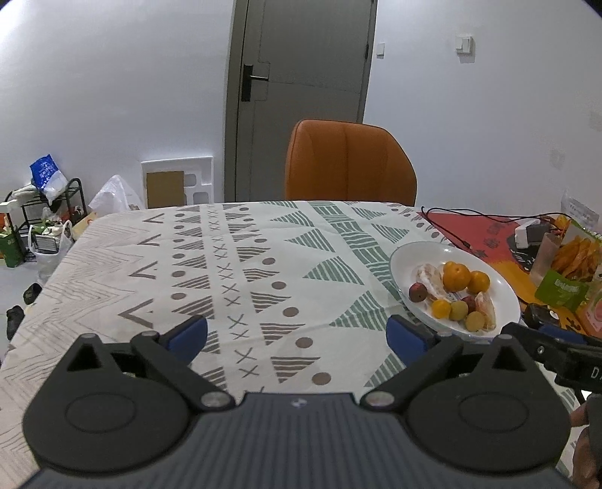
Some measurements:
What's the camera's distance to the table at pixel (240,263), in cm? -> 36.1 cm
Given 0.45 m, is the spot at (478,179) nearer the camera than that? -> nope
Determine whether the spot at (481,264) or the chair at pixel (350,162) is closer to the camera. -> the spot at (481,264)
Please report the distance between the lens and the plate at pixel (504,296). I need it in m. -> 0.313 m
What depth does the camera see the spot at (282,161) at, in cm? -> 165.7 cm
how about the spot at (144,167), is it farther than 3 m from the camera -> nope
